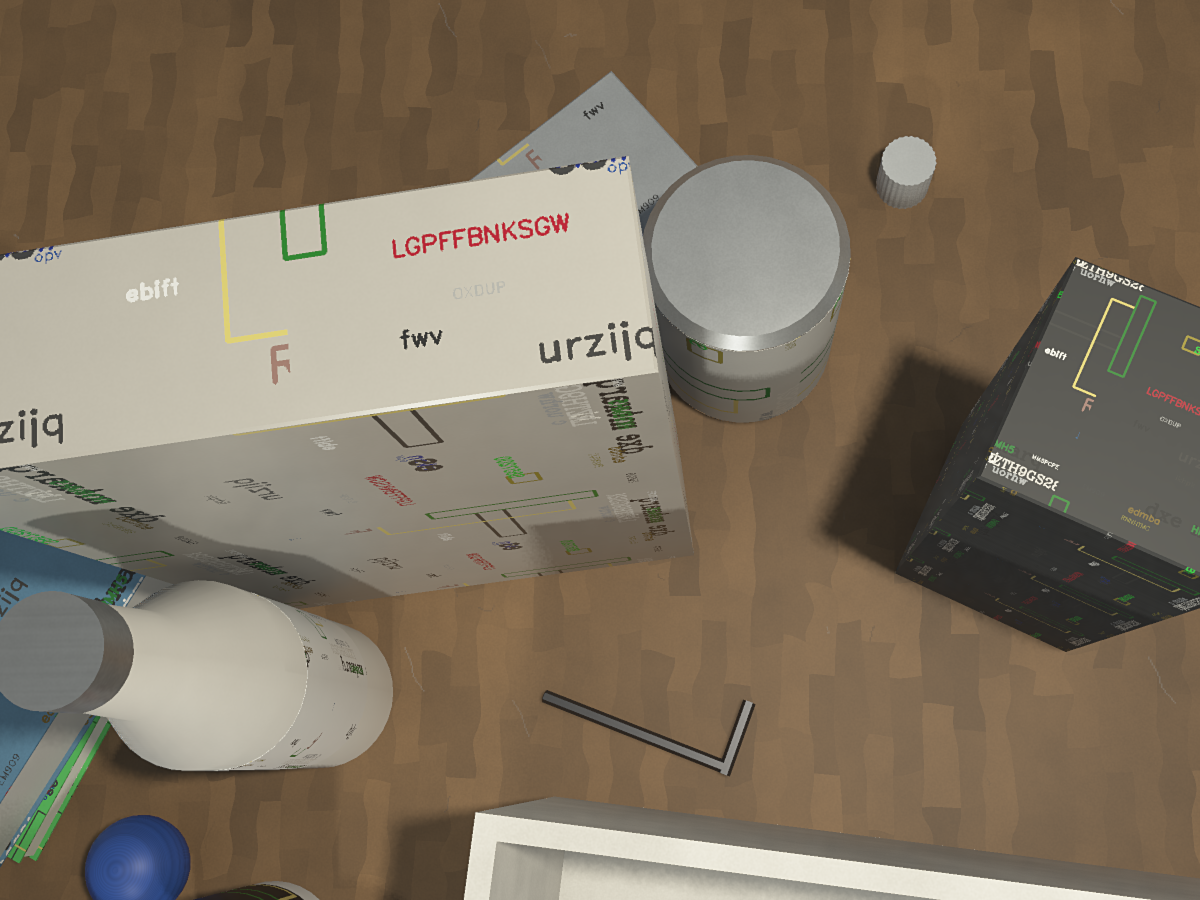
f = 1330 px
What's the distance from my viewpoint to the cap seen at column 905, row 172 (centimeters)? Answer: From the viewpoint of this photo, the cap seen at column 905, row 172 is 55.8 cm away.
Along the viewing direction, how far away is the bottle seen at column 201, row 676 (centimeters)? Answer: The bottle seen at column 201, row 676 is at a depth of 38.7 cm.
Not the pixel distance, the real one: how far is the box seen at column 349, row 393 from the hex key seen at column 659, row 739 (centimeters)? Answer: The segment joining the box seen at column 349, row 393 and the hex key seen at column 659, row 739 has a length of 28.1 cm.
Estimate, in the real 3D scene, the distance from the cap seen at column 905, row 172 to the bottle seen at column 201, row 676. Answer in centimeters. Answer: The cap seen at column 905, row 172 and the bottle seen at column 201, row 676 sit about 35.0 cm from each other.
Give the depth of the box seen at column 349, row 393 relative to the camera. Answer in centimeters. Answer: The distance from the camera to the box seen at column 349, row 393 is 29.8 cm.
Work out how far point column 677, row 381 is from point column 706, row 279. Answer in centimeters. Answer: Taking depth into account, point column 677, row 381 and point column 706, row 279 are 8.5 cm apart.
